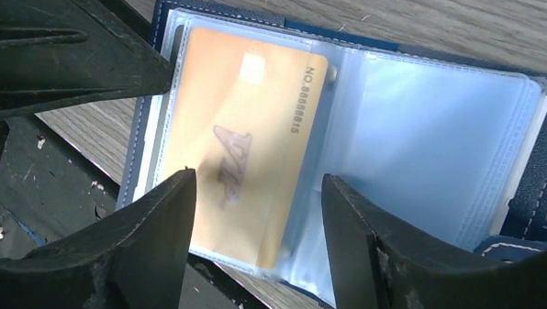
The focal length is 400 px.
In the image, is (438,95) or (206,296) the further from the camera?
(206,296)

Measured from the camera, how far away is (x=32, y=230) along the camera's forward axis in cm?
24.5

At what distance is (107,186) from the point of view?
21.5 cm

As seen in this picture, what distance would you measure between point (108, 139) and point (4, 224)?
4.39 inches

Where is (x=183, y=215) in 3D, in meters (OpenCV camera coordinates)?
(-0.029, 0.020, 0.129)

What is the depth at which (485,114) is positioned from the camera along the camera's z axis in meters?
0.126

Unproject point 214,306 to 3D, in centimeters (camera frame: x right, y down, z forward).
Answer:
(-2.8, 7.1, 18.7)

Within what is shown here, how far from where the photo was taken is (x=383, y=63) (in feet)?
0.453

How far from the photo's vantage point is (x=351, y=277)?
100 millimetres

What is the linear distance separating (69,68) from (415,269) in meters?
0.126

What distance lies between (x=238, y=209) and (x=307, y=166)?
0.104 ft

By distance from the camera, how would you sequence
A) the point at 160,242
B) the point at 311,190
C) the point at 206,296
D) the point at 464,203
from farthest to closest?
the point at 206,296
the point at 311,190
the point at 464,203
the point at 160,242

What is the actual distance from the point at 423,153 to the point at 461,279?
0.095 meters

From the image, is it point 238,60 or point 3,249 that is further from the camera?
point 3,249

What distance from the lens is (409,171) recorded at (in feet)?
0.451

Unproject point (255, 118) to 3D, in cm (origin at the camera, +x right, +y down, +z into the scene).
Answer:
(-0.7, -1.3, 14.6)

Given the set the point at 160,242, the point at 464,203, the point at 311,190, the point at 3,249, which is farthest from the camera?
the point at 3,249

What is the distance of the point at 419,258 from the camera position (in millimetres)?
73

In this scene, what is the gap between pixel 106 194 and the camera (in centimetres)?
21.5

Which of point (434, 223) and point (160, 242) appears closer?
point (160, 242)

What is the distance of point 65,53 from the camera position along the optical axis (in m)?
0.131
